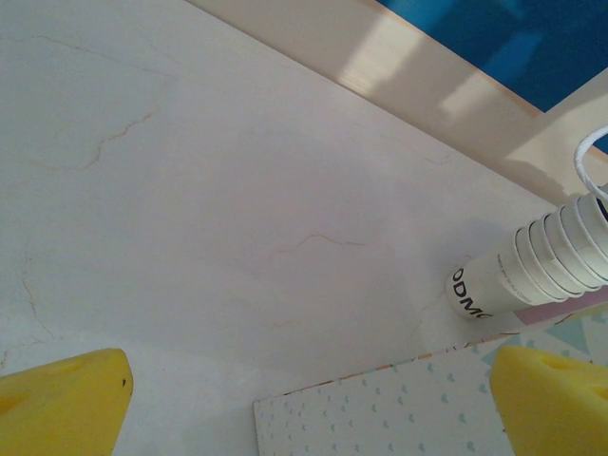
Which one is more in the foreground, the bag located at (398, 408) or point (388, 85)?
the bag located at (398, 408)
